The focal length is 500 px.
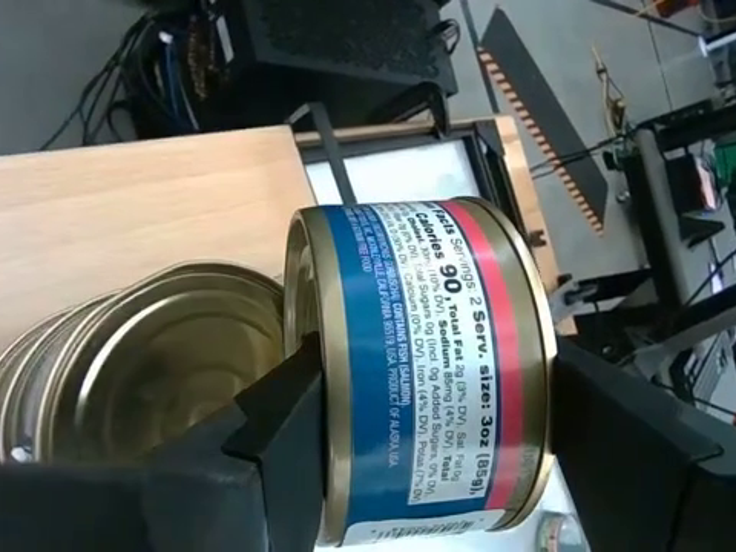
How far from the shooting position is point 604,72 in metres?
3.798

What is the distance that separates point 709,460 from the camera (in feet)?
0.181

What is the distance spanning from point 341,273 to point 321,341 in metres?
0.013

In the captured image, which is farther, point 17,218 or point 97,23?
point 97,23

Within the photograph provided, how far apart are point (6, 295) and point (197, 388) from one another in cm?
12.9

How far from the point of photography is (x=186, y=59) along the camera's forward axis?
1057mm

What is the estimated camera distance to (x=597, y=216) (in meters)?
3.199

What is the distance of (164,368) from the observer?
13.6 cm

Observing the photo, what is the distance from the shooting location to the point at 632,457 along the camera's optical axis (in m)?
0.068

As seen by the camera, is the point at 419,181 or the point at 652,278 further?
the point at 652,278

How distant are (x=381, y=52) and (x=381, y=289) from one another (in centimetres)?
108.8

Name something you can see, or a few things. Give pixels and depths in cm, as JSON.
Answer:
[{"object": "blue-and-red labelled round metal tin", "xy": [416, 368], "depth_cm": 9.0}]

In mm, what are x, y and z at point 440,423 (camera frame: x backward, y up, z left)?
(-90, -27, -13)

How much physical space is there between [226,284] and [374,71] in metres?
0.994

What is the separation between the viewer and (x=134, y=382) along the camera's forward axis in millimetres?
131

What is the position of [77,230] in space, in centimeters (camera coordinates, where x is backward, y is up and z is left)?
(-23.7, 2.1, 13.4)

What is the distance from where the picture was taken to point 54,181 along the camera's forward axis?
23.4 centimetres

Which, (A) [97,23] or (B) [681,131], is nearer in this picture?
(B) [681,131]
